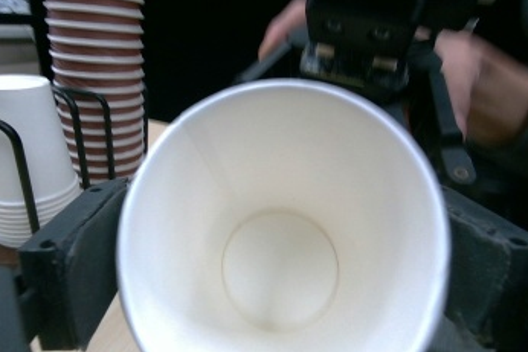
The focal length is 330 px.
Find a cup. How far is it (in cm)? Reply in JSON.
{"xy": [281, 223], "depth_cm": 10.5}
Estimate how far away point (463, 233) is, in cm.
7.2
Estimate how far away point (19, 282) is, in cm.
6.7
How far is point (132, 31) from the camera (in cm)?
31.7
